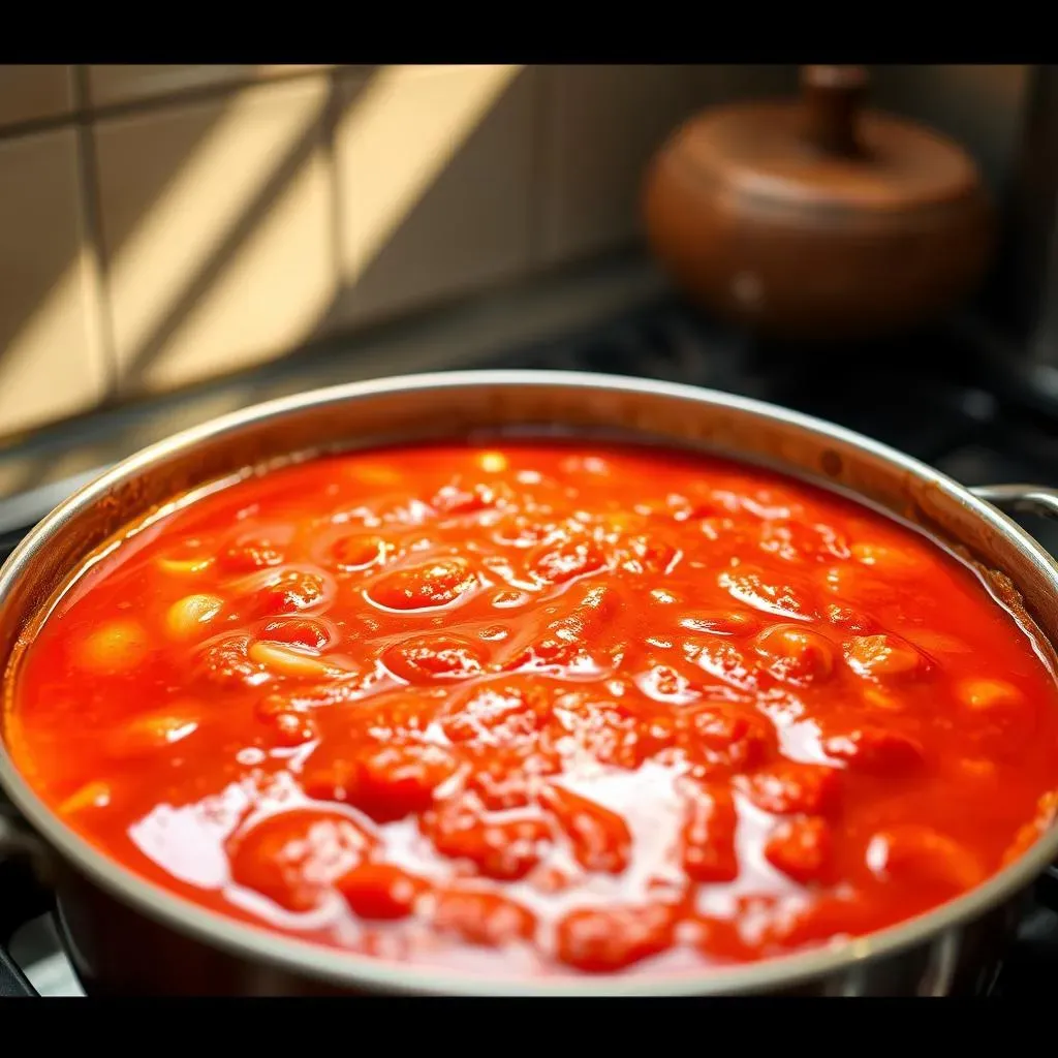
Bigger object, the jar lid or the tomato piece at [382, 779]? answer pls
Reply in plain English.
The jar lid, by longest dimension.
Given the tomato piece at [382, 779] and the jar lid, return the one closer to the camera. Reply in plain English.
The tomato piece is closer to the camera.
